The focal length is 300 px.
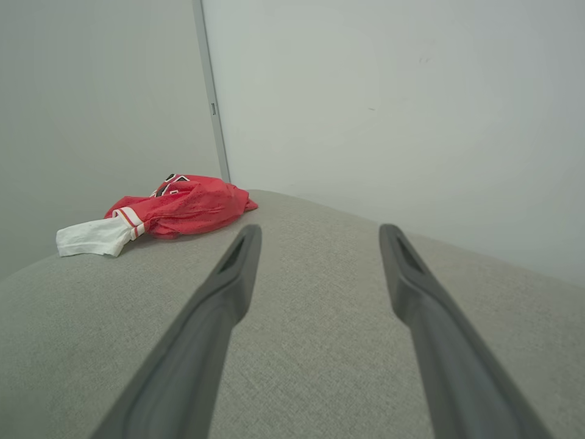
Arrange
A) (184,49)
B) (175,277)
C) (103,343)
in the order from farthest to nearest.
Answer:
(184,49)
(175,277)
(103,343)

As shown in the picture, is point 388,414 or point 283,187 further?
point 283,187

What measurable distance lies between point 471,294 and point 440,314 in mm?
284

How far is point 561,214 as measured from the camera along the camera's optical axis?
0.435 m

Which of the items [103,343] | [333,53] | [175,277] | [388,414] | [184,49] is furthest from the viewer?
[184,49]

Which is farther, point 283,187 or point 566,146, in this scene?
point 283,187

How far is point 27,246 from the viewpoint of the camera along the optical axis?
0.798m

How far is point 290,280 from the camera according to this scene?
0.339 metres

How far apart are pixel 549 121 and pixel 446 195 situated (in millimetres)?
204

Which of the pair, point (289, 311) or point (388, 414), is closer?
point (388, 414)

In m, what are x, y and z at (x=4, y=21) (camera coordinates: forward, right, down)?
(0.650, -0.635, -0.436)

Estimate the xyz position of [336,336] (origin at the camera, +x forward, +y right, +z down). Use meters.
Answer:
(0.262, 0.039, 0.104)

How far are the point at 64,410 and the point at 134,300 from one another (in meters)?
0.117

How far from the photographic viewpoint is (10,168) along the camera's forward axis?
2.405 feet

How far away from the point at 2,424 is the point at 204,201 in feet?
0.988

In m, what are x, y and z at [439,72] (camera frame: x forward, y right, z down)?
(0.505, 0.263, -0.264)

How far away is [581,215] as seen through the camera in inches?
16.42

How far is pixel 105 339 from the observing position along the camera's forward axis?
0.296 metres

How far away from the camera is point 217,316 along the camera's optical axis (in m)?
0.076

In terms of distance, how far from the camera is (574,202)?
418 millimetres

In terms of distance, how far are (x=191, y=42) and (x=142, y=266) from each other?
2.647ft

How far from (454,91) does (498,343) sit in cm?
43.7

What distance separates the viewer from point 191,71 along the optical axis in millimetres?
949
